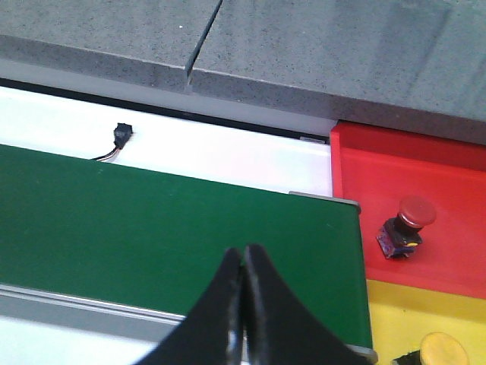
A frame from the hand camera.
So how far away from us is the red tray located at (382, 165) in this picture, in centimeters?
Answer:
55.5 centimeters
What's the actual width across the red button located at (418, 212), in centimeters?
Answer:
3.8 centimeters
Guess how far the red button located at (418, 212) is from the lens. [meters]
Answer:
0.396 meters
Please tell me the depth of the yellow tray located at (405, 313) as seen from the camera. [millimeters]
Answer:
397 millimeters
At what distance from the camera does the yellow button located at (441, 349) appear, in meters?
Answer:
0.298 meters
